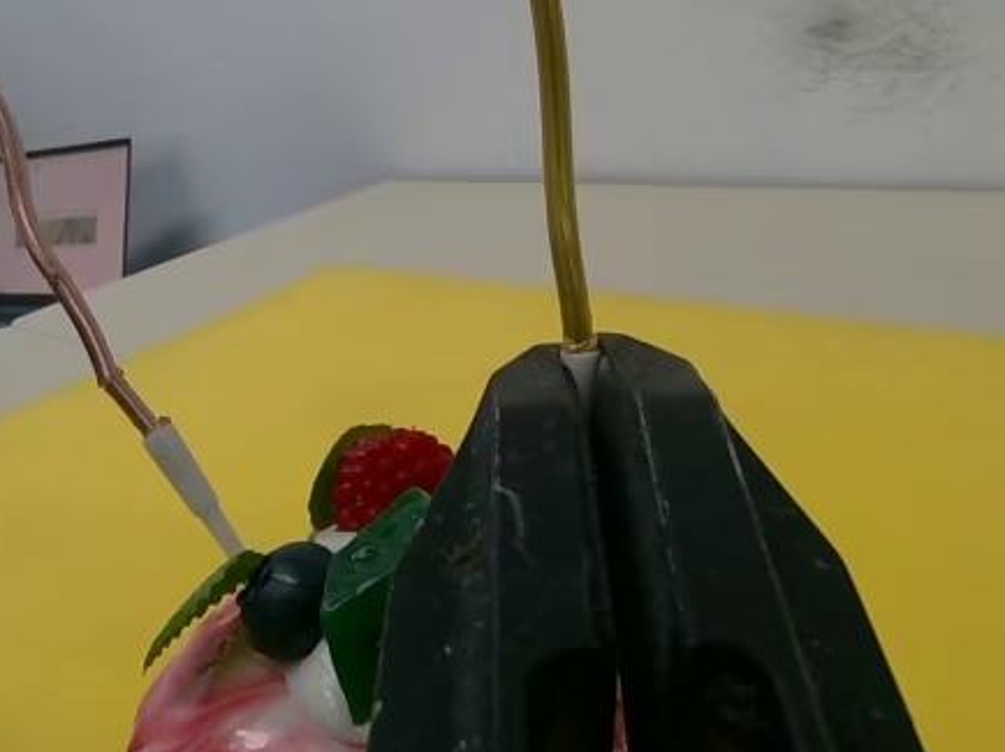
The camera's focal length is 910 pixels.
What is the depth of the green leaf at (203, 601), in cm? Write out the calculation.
True size ≈ 2.3 cm
Edges: (145, 661), (254, 551)
Apparent size = √((254 - 145)² + (661 - 551)²) = 155 px
Distance from the camera = focal length × true size / apparent size = 910 × 2.3 / 155 = 13.5 cm
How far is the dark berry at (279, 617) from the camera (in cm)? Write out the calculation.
True size ≈ 1.4 cm
Edges: (275, 658), (288, 545)
Apparent size = √((288 - 275)² + (658 - 545)²) = 114 px
Distance from the camera = focal length × true size / apparent size = 910 × 1.4 / 114 = 11.2 cm
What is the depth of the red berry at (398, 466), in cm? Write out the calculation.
True size ≈ 1.8 cm
Edges: (331, 500), (443, 444)
Apparent size = √((443 - 331)² + (500 - 444)²) = 125 px
Distance from the camera = focal length × true size / apparent size = 910 × 1.8 / 125 = 13.1 cm
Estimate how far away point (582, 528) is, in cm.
6.5
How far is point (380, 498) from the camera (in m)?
0.13
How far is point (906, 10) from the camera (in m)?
0.58
